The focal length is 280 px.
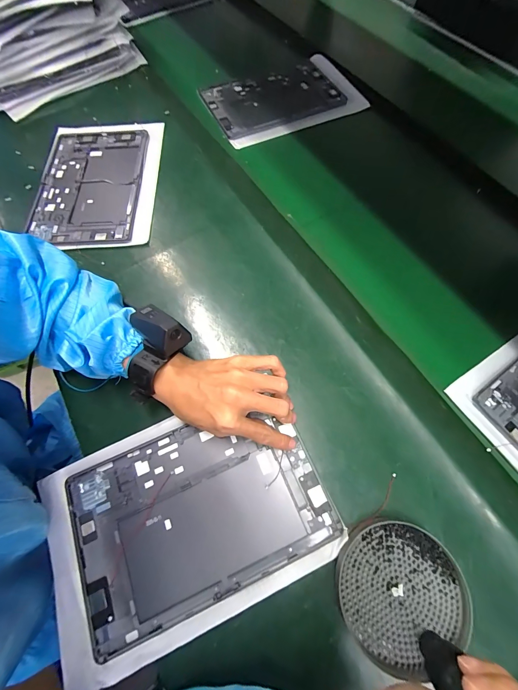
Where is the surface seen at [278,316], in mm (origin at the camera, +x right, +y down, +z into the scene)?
(26, -38, 375)

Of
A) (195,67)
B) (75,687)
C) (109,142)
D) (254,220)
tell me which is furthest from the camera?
(195,67)

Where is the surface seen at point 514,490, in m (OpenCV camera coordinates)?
(0.265, 0.151, 0.290)

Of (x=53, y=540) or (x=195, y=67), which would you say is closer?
(x=53, y=540)

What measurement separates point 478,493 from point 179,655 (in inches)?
13.05

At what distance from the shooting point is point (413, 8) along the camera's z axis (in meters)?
0.70

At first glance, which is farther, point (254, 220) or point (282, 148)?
point (282, 148)

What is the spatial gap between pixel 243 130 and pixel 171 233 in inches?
10.35

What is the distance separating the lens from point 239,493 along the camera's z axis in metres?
0.30

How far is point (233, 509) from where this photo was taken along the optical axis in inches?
11.67

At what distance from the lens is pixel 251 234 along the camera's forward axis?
42.8cm

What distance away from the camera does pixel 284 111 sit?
0.55 metres

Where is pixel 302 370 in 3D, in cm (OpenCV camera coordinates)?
(5.4, 3.1, 34.9)

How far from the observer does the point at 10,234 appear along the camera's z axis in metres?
0.31

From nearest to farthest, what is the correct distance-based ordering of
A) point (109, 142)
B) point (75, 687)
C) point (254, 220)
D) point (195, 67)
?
1. point (75, 687)
2. point (254, 220)
3. point (109, 142)
4. point (195, 67)

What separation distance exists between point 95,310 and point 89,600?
0.29 meters

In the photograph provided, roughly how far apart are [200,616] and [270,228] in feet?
1.54

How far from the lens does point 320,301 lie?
0.38 m

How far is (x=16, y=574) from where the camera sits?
0.27 meters

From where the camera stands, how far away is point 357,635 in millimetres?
251

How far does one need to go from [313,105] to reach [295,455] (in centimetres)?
63.6

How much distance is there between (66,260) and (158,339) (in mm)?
180

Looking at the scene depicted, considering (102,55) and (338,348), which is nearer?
(338,348)
